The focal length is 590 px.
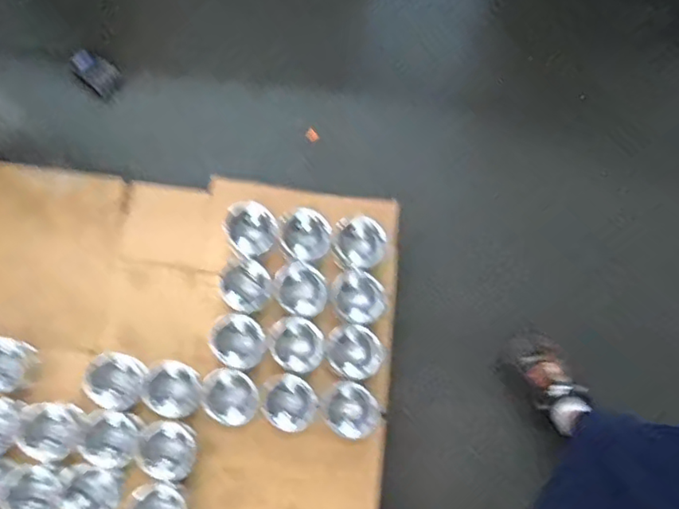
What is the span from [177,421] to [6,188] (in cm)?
55.6

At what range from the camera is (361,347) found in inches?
43.89

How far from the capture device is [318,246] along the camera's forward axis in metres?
1.12

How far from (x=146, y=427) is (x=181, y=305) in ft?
0.77

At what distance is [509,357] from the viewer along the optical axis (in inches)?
48.63

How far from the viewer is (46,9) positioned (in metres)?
1.38

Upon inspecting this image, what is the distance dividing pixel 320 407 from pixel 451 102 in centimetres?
112.3

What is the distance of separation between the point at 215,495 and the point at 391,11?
137.1 centimetres

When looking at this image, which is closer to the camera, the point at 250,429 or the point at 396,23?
the point at 250,429

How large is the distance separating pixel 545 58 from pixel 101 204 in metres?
1.32

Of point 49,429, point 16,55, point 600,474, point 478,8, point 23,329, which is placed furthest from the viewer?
point 478,8

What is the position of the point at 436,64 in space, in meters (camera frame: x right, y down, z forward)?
(0.285, -0.561, 1.779)

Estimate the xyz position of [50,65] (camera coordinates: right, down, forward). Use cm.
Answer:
(-68.8, -45.0, 136.6)

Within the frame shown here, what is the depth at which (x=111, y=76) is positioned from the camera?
1342mm

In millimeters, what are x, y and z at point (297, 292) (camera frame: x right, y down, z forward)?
(-80, 71, 1106)

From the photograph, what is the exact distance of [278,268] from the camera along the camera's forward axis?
1138mm

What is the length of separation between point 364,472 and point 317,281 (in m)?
0.36

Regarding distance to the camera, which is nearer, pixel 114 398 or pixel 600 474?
pixel 600 474

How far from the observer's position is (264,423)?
108.5 cm

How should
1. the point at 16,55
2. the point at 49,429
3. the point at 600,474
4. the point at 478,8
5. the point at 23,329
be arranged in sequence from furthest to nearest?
the point at 478,8
the point at 16,55
the point at 23,329
the point at 49,429
the point at 600,474

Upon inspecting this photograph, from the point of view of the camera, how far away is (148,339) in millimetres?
1124

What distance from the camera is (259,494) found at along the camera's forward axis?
1082mm

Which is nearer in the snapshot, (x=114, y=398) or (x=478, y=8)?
(x=114, y=398)
